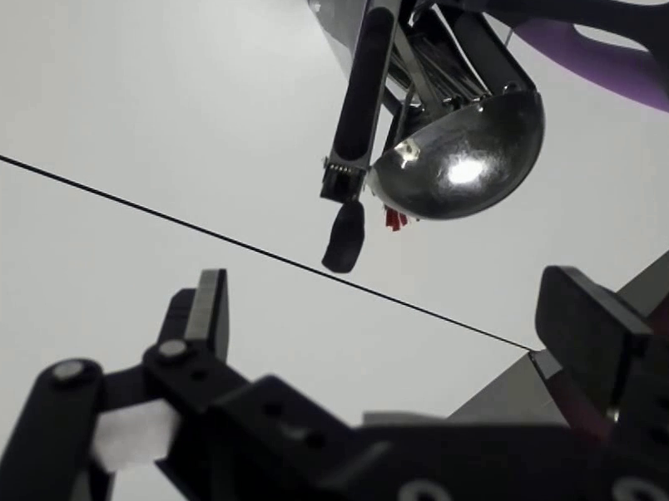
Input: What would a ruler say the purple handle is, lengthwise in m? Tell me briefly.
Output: Looks like 0.095 m.
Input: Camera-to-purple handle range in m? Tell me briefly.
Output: Roughly 0.316 m.
